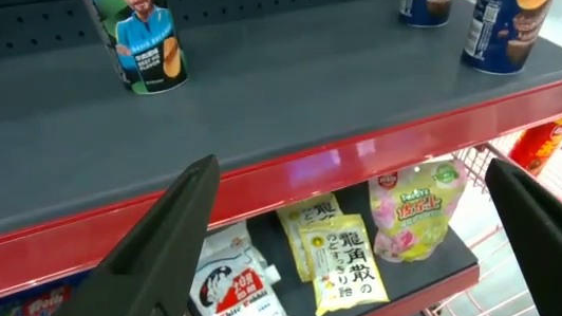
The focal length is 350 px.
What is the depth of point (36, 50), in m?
0.41
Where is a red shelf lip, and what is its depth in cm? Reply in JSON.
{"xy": [41, 253], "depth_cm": 23.6}
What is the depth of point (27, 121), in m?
0.32
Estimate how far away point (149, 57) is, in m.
0.32
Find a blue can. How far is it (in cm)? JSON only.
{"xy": [427, 10], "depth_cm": 43.2}
